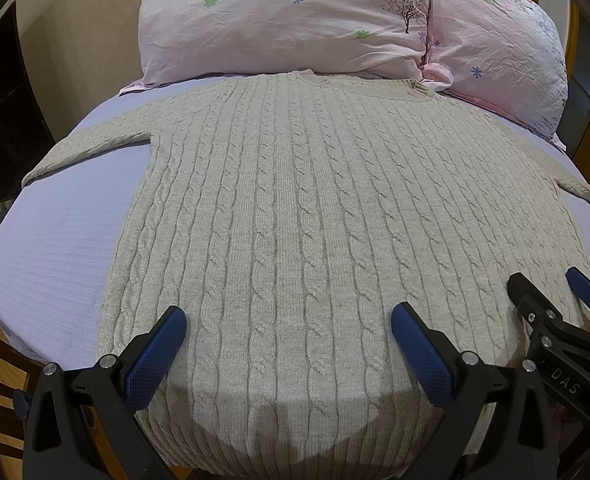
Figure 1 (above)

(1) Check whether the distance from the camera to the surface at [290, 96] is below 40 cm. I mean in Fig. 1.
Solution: Yes
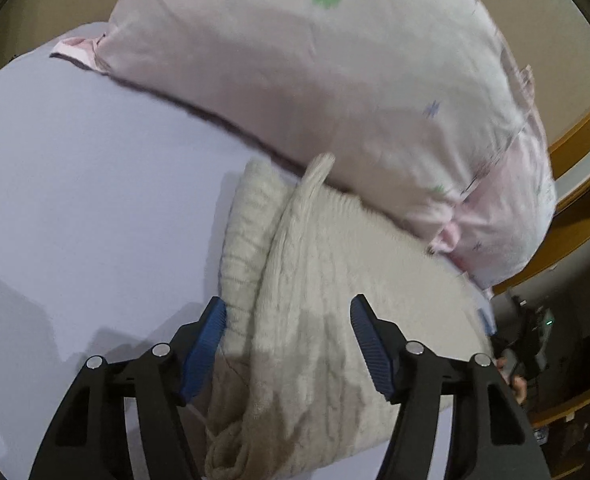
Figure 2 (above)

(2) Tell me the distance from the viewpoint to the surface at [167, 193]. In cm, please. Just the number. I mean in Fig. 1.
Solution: 15.9
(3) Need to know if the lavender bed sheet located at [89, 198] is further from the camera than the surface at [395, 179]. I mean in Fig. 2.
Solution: No
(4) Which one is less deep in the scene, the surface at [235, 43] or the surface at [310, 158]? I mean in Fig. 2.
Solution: surface at [235, 43]
